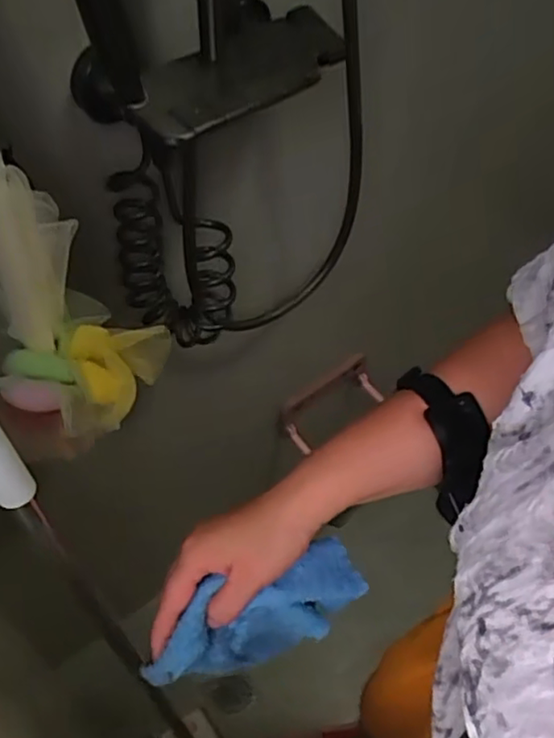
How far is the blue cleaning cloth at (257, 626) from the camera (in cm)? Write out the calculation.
Edge pixels: (143, 668), (366, 592)
Actual size ≈ 17.6 cm
Size in pixels = √((366 - 143)² + (668 - 592)²) = 236 px
Focal length ≈ 640 px
Depth = focal length × actual size / size in pixels = 640 × 17.6 / 236 = 47.7 cm
